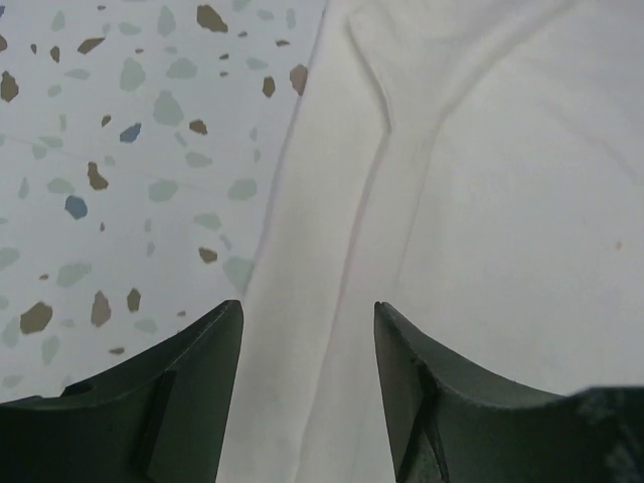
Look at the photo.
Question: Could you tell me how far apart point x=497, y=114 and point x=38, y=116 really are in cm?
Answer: 29.6

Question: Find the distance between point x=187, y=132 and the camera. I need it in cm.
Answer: 24.9

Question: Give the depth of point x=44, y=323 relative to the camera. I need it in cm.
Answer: 23.4

